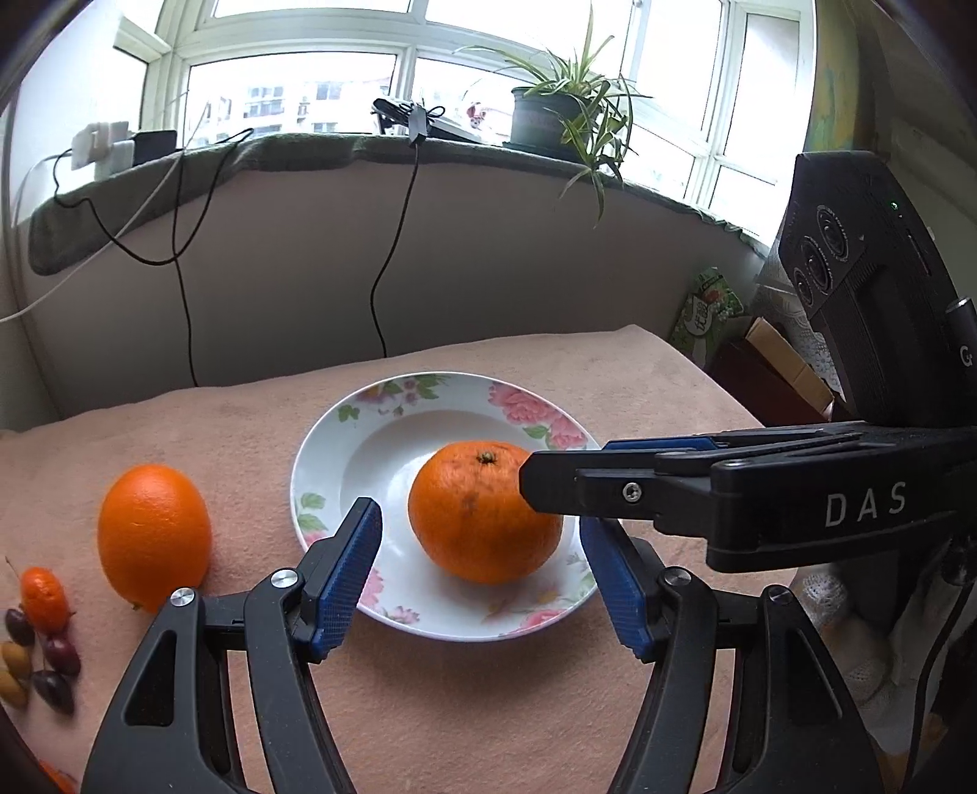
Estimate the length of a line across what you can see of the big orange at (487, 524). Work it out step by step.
True size ≈ 6.4 cm
Opposite edges: (447, 446), (516, 578)
Size in pixels = √((516 - 447)² + (578 - 446)²) = 149 px
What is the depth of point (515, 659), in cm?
14.5
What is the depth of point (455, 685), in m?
0.132
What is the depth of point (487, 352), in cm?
35.3
